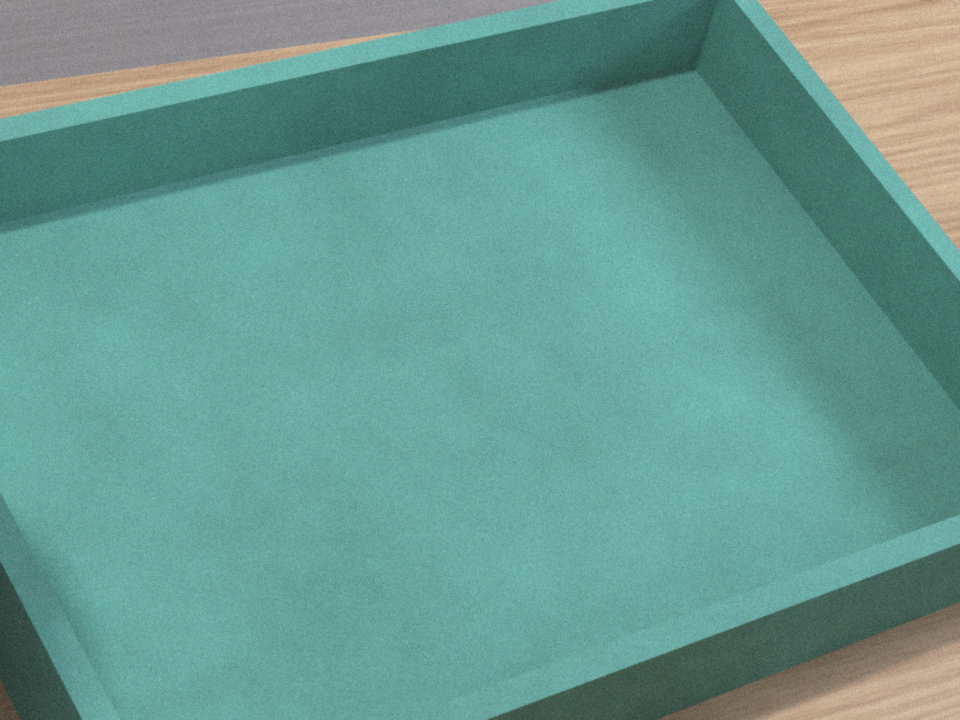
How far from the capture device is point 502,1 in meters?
0.914

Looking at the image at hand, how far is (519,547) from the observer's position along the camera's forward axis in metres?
0.574

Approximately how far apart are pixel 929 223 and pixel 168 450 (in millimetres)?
202

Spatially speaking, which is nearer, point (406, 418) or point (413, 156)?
point (406, 418)

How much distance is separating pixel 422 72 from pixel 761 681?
0.177 m

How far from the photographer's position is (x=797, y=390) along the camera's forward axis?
626 millimetres

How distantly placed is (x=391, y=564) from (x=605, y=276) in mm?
112

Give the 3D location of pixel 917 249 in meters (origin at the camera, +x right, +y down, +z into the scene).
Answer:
(0.109, -0.028, 0.634)

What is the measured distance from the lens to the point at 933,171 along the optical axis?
2.287 ft

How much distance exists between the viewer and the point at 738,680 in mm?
563

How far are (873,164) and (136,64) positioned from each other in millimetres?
307

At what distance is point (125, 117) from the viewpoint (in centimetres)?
59.1

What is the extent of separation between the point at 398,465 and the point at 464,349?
41 mm

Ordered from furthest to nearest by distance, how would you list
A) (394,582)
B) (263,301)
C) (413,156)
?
1. (413,156)
2. (263,301)
3. (394,582)

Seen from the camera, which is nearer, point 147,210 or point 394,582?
point 394,582

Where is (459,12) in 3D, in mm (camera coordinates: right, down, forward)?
(-7, -124, 908)

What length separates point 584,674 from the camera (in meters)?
0.520

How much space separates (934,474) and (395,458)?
0.136 metres

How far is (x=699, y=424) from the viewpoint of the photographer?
611mm

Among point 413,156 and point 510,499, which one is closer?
point 510,499

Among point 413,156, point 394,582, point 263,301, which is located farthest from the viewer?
point 413,156

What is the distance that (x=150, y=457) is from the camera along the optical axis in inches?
22.22

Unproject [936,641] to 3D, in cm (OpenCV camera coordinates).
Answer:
(10.6, 6.5, 59.0)
